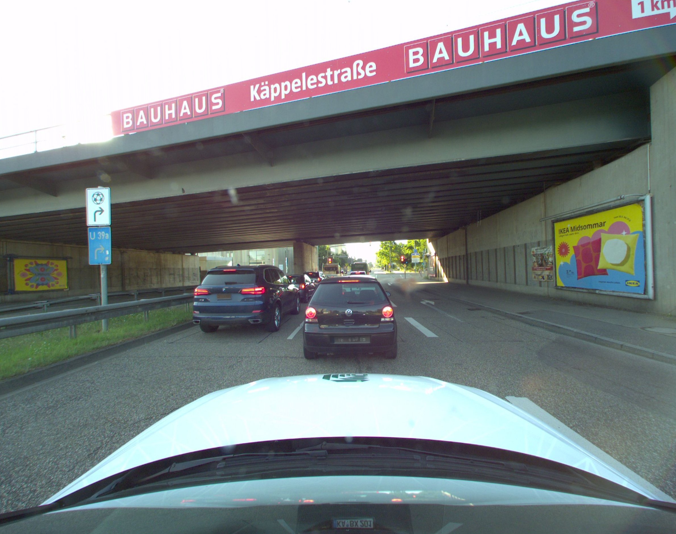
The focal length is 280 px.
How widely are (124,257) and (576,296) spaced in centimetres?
3841

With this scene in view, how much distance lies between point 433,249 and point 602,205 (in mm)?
24288

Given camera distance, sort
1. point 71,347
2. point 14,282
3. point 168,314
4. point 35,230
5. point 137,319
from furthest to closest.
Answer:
point 14,282 > point 35,230 > point 168,314 > point 137,319 > point 71,347

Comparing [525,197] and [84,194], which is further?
[525,197]

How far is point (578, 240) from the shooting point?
9698mm

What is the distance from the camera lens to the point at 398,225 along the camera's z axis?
902 inches

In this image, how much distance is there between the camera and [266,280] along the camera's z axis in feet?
22.9

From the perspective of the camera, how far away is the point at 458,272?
23649 millimetres

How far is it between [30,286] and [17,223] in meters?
8.86

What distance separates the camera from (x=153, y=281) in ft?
114

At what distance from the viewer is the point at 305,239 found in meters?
31.1

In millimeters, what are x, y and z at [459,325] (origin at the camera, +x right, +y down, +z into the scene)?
(3371, 1598, 7607)

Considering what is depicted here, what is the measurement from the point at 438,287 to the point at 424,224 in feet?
17.6

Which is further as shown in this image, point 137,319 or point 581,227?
point 581,227

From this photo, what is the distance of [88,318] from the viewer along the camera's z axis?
559 centimetres

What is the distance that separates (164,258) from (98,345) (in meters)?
36.3

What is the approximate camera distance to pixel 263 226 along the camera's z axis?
68.3 ft

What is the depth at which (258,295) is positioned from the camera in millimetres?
6527

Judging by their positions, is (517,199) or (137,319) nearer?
(137,319)

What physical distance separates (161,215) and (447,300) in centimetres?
1647

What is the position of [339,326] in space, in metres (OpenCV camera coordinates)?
(0.03, 0.95, 4.48)

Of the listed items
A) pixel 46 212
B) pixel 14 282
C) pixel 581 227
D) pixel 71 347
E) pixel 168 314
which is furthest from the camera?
pixel 14 282

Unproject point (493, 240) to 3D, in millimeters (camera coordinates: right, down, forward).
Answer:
(9513, -1617, 16723)
